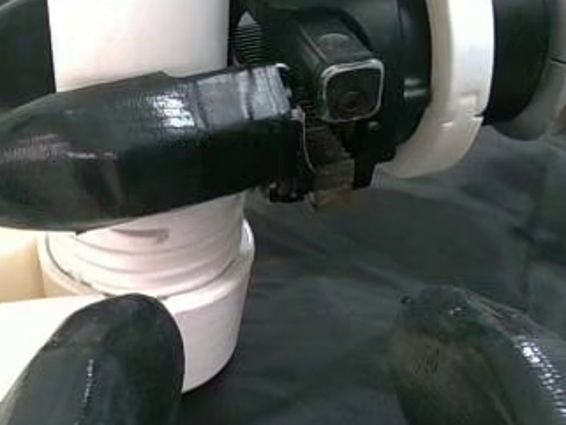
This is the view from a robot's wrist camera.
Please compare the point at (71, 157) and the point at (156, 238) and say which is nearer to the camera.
The point at (71, 157) is the nearer one.
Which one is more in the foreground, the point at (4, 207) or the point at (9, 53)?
The point at (4, 207) is in front.
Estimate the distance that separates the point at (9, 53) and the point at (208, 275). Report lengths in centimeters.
Roughly 7.4 centimeters in a straight line.
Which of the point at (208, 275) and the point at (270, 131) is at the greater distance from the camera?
It would be the point at (208, 275).
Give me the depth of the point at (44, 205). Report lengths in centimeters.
It's roughly 13.5 centimeters from the lens.
